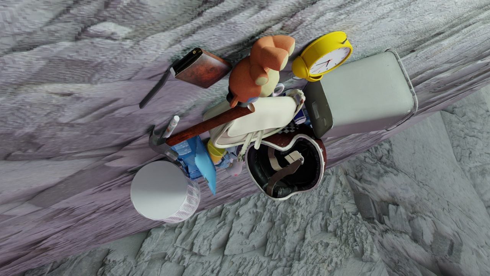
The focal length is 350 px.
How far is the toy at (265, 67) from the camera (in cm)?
67.1
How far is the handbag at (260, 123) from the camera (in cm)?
88.6
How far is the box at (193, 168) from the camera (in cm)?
102.3
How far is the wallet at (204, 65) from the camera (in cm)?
64.0
